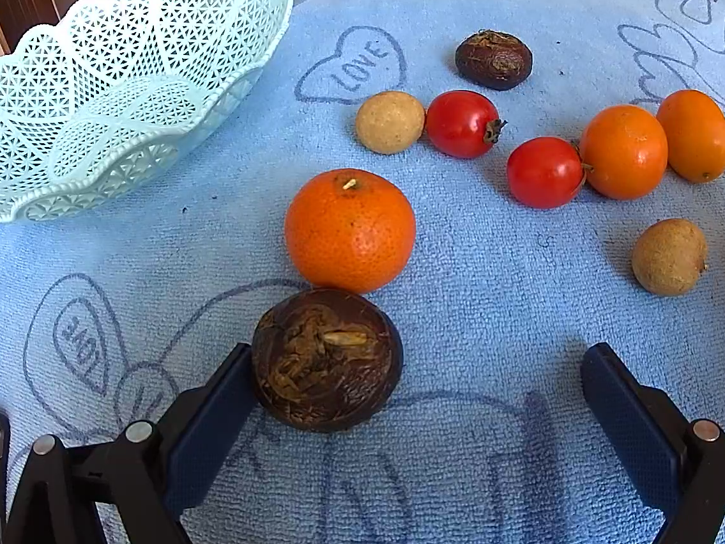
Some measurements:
<question>Suppose the robot spins its wrist half a turn around the camera's viewing axis. Would the bright round orange at <349, 225> then appear right or left of the tan fruit at <669, 256>?
A) right
B) left</question>
<answer>A</answer>
<question>To reach the large orange at <694, 121> from the image centre, should the gripper move away from or towards the image's left edge?
A) away from
B) towards</question>
<answer>A</answer>
<question>If the bright round orange at <349, 225> were nudged slightly leftward in the image, would it get farther sideways from the large orange at <694, 121>?
A) no
B) yes</question>
<answer>B</answer>
<question>If the blue LOVE-print cloth at <480, 516> were shoved to the right across the picture, would it head toward the middle or the edge?
A) the middle
B) the edge</question>
<answer>B</answer>
